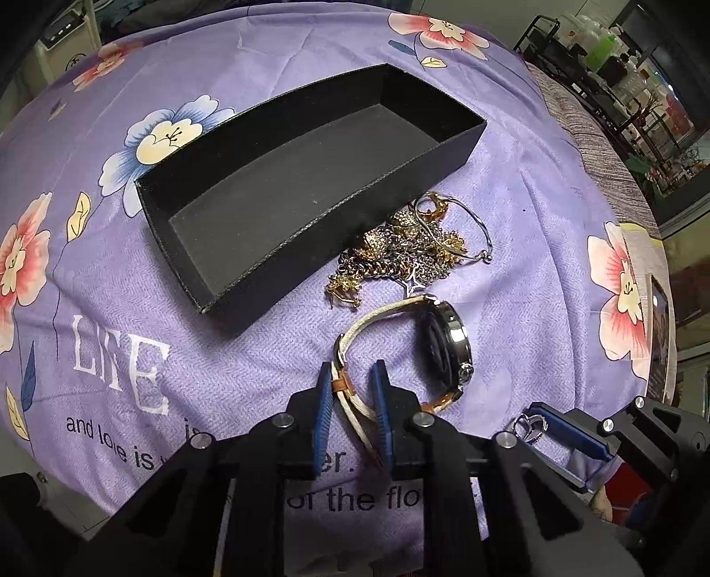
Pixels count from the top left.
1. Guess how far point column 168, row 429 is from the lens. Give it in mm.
Approximately 96 millimeters
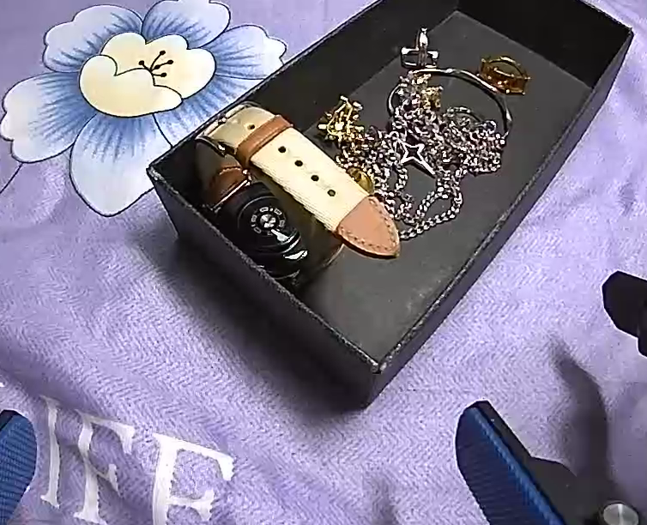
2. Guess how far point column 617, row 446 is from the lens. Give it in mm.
Approximately 155 millimeters
